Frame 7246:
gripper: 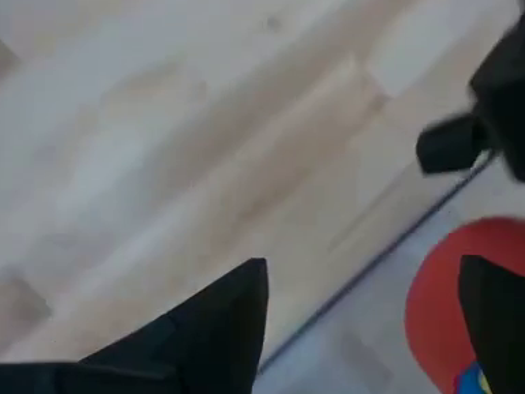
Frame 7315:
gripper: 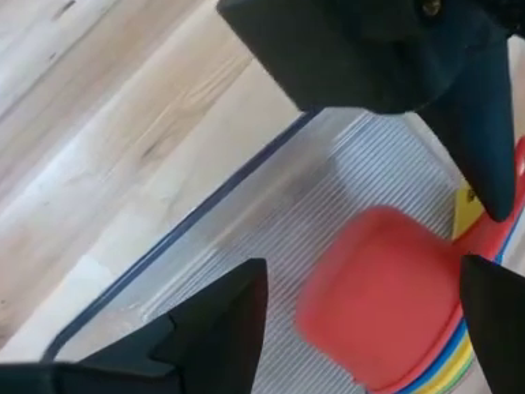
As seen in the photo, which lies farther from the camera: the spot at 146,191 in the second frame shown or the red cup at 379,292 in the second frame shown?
The spot at 146,191 in the second frame shown is the more distant one.
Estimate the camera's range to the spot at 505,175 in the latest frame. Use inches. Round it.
Approximately 6 inches.
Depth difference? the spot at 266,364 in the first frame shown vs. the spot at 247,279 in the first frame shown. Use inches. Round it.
It's 7 inches deeper.
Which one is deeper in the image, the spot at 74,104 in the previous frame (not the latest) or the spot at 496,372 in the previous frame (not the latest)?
The farther one is the spot at 74,104 in the previous frame (not the latest).
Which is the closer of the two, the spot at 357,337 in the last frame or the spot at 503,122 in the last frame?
the spot at 503,122 in the last frame
